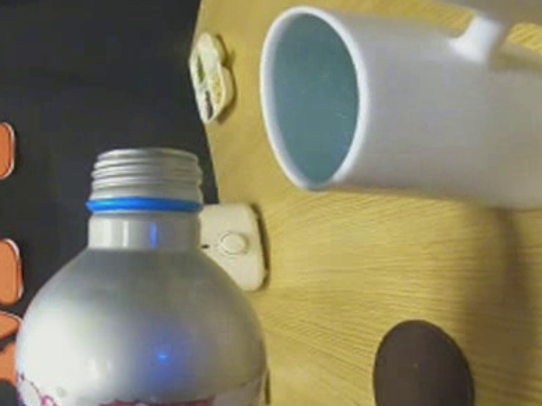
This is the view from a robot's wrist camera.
> depth of point x=185, y=132
86.8 cm
> Find the distance between point x=461, y=265 and point x=185, y=132.
73.8 cm
> status: wrist camera online, active tool profile LX-4
which tool profile is active?
The active tool profile is LX-4.
> How far apart, point to point, are the dark round coaster at x=423, y=388 and point x=507, y=280?
9.3 cm
> give me a quick rundown of the scene
A silver bottle with an open threaded neck and a blue ring stands at the lower left, and a white mug lies sideways in view at the upper right. Behind them is a light wood-grain surface with a dark round object, an off-white piece with a round bump and a small pale patterned item. The left side is a black area with some orange shapes along the edge.
> What depth does the camera see the dark round coaster at x=423, y=388 at?
20.9 cm
> anything in the gripper right now, or touching it?
I can't see any gripper fingers in this view, so I can't tell if it's holding or touching something.
